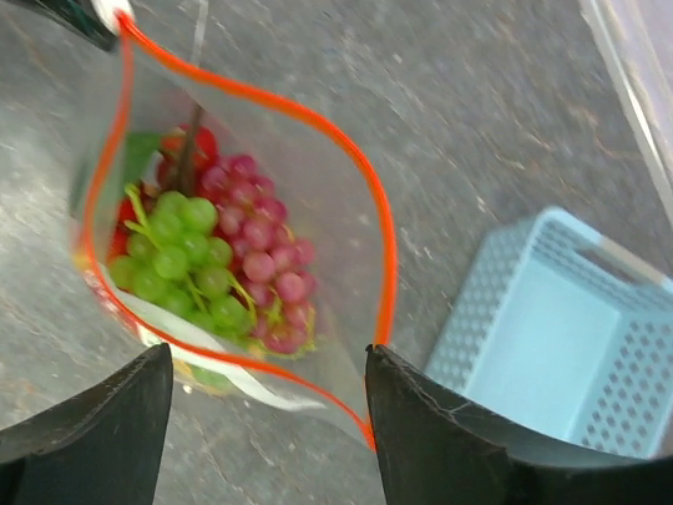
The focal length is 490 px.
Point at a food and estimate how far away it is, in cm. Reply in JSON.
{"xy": [214, 256], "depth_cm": 28.0}
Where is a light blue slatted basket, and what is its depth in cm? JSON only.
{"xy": [555, 341], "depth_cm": 51.0}
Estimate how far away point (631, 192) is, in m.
0.531
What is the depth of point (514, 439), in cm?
7.8
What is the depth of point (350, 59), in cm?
45.1
